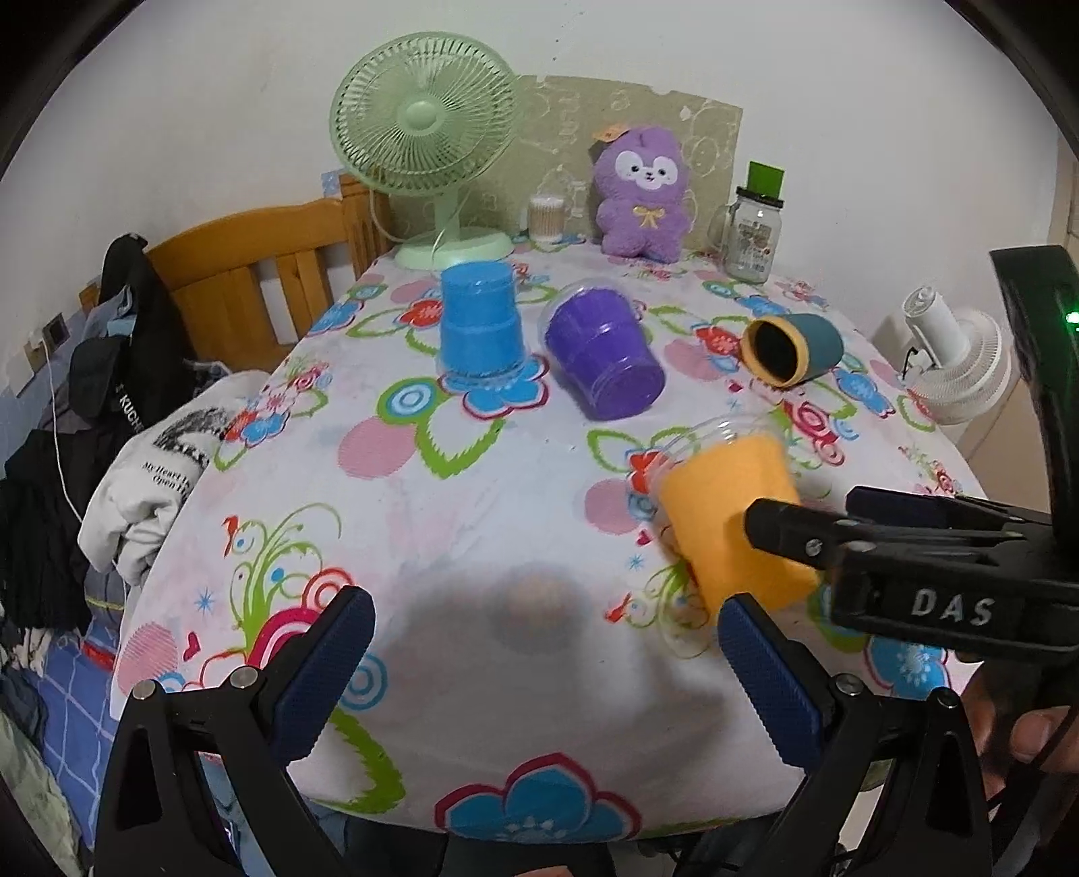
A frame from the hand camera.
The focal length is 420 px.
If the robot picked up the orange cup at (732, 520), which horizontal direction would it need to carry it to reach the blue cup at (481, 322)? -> left
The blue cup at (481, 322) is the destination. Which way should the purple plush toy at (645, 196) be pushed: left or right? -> left
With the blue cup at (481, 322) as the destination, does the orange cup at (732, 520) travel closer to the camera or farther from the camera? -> farther
